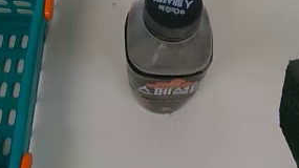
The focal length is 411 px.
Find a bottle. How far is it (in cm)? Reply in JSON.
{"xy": [170, 50], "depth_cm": 28.2}
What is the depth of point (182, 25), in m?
0.264
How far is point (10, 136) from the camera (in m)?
0.508
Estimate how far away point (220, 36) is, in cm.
44.8
